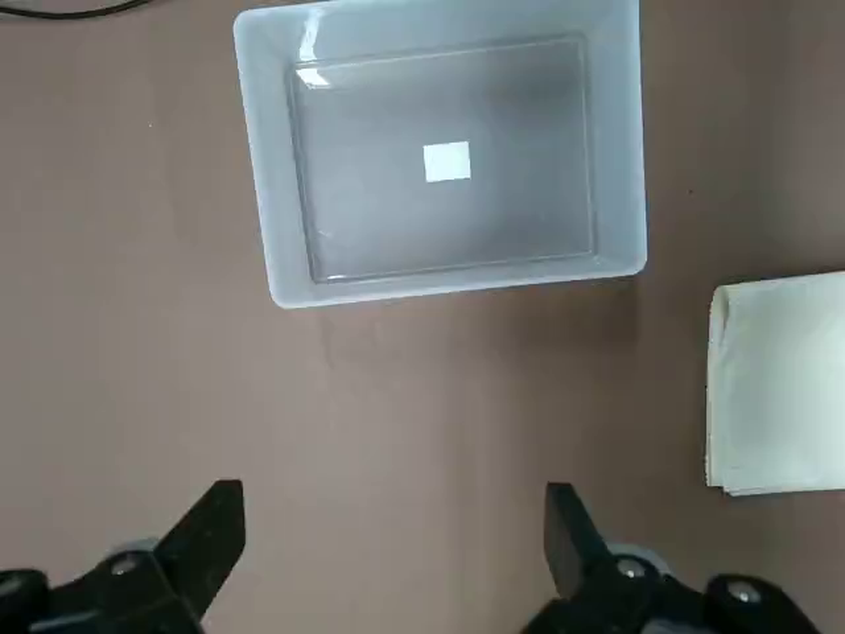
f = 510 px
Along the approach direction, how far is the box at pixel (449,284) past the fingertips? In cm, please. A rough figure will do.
30 cm
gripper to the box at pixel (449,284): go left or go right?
Right
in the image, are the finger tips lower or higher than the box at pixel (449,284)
Lower
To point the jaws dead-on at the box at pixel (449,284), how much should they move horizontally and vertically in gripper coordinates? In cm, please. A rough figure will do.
Right 2 cm, up 5 cm
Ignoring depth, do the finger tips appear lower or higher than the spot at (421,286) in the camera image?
Lower
